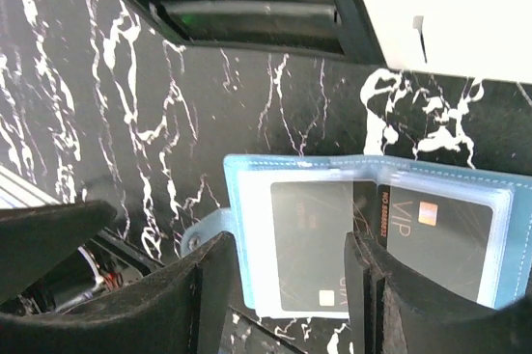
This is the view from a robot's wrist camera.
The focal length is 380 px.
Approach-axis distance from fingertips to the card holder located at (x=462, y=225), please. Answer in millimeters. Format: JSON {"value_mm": 15}
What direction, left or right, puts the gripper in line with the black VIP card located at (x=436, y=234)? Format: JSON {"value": "right"}
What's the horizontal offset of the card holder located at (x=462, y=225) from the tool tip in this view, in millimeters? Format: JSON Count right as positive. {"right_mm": 77}
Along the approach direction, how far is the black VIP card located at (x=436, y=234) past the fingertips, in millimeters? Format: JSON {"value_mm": 16}
